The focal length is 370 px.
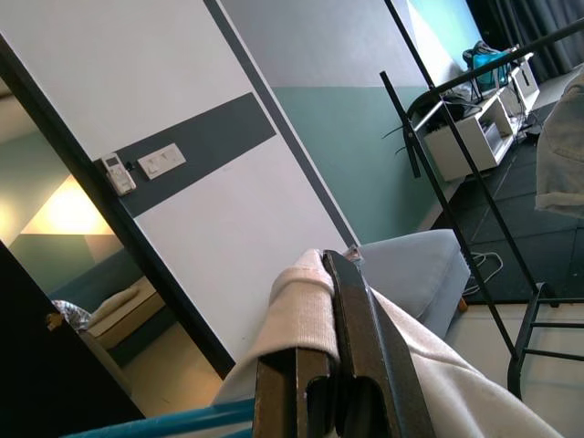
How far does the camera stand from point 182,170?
1252 millimetres

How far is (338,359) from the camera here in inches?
2.68

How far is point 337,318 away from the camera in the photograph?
74mm

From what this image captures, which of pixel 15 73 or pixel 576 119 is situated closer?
pixel 576 119

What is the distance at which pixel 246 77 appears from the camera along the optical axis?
148.6 centimetres

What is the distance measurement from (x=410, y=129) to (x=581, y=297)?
0.86 m

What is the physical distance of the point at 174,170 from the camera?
4.055ft

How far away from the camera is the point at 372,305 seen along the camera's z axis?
79 millimetres

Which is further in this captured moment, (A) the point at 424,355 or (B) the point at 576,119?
(B) the point at 576,119

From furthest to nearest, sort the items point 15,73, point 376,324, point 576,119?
point 15,73 > point 576,119 > point 376,324

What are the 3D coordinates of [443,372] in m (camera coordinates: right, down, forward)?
(0.035, 0.037, 0.085)

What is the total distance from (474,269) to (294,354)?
3.099ft

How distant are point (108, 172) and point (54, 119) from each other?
210 millimetres

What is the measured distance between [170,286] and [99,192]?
1.177 ft

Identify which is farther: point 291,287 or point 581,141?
point 581,141

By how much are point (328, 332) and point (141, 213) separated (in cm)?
118.1

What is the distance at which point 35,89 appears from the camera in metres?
1.04

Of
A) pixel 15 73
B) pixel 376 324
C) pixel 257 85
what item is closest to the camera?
pixel 376 324

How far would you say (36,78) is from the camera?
1.04 m

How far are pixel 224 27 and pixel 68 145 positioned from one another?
2.496 feet

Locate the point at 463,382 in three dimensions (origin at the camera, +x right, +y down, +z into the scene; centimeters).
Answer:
(3.9, 3.8, 8.4)

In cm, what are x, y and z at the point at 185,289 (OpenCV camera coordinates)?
(-34.5, 24.1, 119.2)

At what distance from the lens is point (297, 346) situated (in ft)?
0.23
